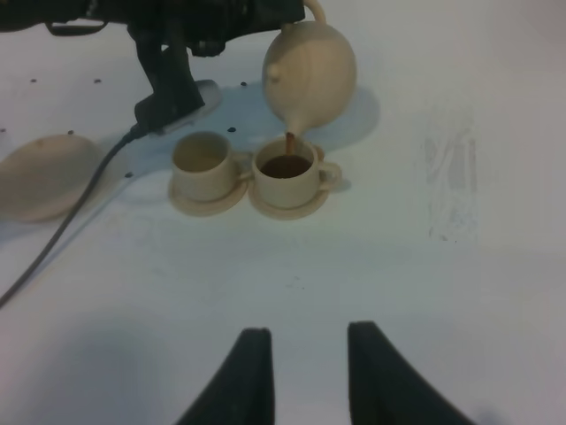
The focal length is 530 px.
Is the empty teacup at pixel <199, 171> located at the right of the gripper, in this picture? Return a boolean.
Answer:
false
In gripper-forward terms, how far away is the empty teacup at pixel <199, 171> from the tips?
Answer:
31.7 centimetres
